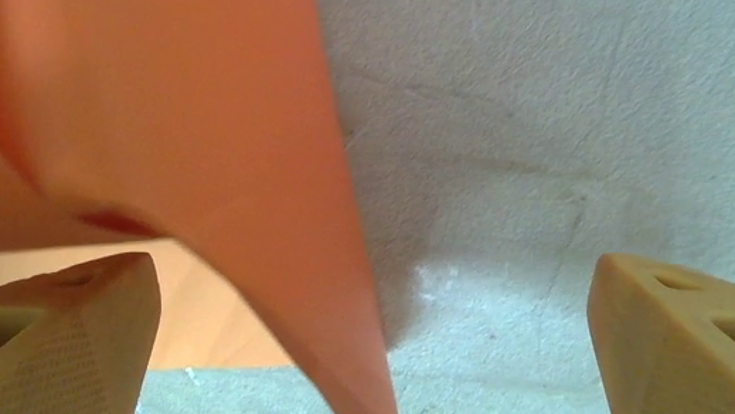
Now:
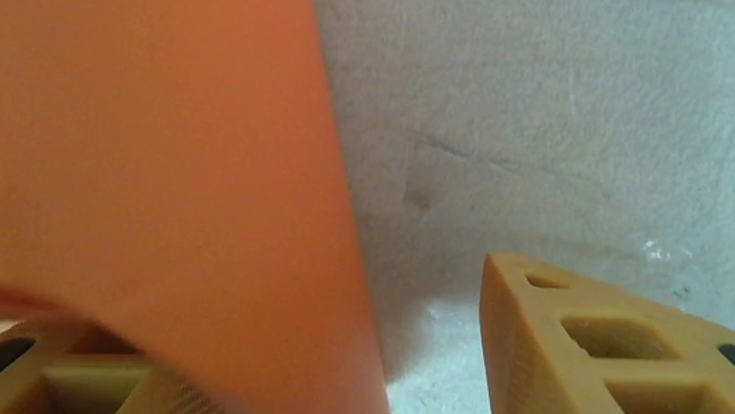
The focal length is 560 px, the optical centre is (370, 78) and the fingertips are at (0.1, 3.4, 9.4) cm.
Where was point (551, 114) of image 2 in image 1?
[456, 41]
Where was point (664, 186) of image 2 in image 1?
[559, 103]
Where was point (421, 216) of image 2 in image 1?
[347, 141]
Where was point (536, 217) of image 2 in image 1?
[448, 137]
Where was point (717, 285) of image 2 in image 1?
[608, 192]
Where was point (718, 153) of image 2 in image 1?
[603, 71]
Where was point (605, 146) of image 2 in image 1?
[505, 69]
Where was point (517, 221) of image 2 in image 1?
[432, 142]
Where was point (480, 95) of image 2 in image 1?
[394, 26]
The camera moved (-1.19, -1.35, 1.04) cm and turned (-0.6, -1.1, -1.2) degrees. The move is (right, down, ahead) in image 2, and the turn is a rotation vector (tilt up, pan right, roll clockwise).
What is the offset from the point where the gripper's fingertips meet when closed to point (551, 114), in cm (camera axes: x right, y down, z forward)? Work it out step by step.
In image 1: (456, 41)
Lens distortion: small
Without the rotation = (456, 41) rotated by (0.6, 1.1, 1.2) degrees = (468, 37)
Parallax in x = 468 − 551 = -83 px
Pixels from centre = 468 − 370 = 98 px
Depth = (focal length × move right − pixels from centre × move ahead) ÷ parallax = (560 × (-1.19) − 98 × 1.04) ÷ (-83) = (-666.4 − 101.92) ÷ (-83) = -768.32 ÷ (-83) = 9.3 cm
Right of the camera = (x − centre x) × depth ÷ focal length = (551 − 370) × 9.3 ÷ 560 = 3.0 cm
Down from the camera = (y − centre y) × depth ÷ focal length = (114 − 78) × 9.3 ÷ 560 = 0.6 cm
From the fingertips = (right, down, depth) − fingertips = (3.0, 0.6, 9.3) − (0.1, 3.4, 9.4) = (2.9, -2.8, -0.1) cm
If I closed now, would that point be between the fingertips? no
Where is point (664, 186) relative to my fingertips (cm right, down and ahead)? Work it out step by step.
In image 1: (559, 103)
Lens distortion: small
Without the rotation = (559, 103) rotated by (0.6, 1.1, 1.2) degrees = (570, 101)
Parallax in x = 570 − 664 = -94 px
Pixels from centre = 570 − 370 = 200 px
Depth = (focal length × move right − pixels from centre × move ahead) ÷ parallax = (560 × (-1.19) − 200 × 1.04) ÷ (-94) = (-666.4 − 208) ÷ (-94) = -874.4 ÷ (-94) = 9.3 cm
Right of the camera = (x − centre x) × depth ÷ focal length = (664 − 370) × 9.3 ÷ 560 = 4.9 cm
Down from the camera = (y − centre y) × depth ÷ focal length = (186 − 78) × 9.3 ÷ 560 = 1.8 cm
From the fingertips = (right, down, depth) − fingertips = (4.9, 1.8, 9.3) − (0.1, 3.4, 9.4) = (4.8, -1.6, -0.1) cm
If I closed now, would that point be between the fingertips? maybe
